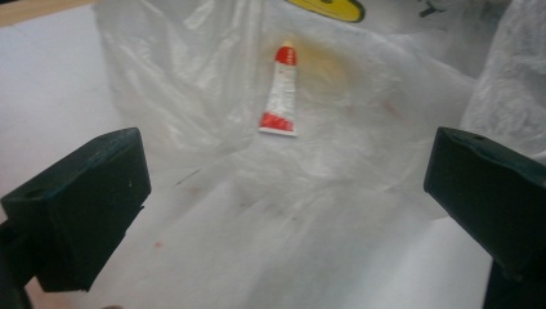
depth of the spot at pixel (36, 43)
Give it in inches. A rough figure will do.

about 11 inches

Of the two, the spot at pixel (397, 215) and the spot at pixel (300, 93), which is closest to the camera?

the spot at pixel (397, 215)

Give me the depth of the tube at (281, 93). Give it in inches. A rough figure will do.

about 11 inches

In this image, which is closer: the spot at pixel (177, 92) or the spot at pixel (110, 188)?

the spot at pixel (110, 188)

Which is the far one, the spot at pixel (456, 86) or the spot at pixel (180, 79)?

the spot at pixel (456, 86)

